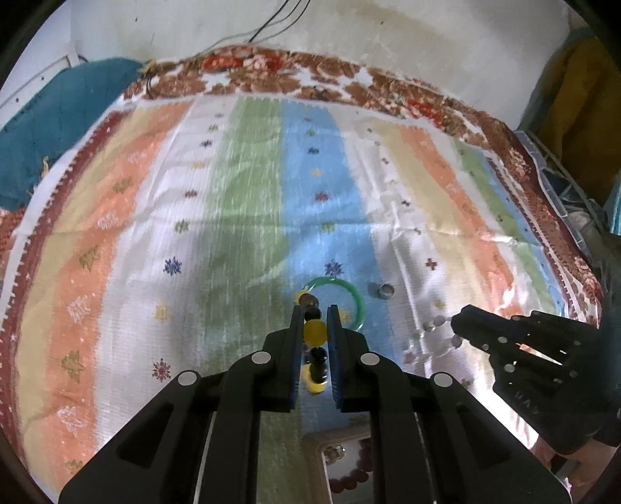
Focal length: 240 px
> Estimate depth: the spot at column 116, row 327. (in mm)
Depth: 178 mm.
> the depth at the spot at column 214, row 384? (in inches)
I'd estimate 3 in.
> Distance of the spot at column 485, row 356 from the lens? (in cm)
Around 25 cm.
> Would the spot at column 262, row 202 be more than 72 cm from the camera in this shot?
No
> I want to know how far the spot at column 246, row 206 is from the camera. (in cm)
Approximately 30 cm.
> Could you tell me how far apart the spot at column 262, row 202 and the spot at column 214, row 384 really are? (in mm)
They're about 273 mm apart.
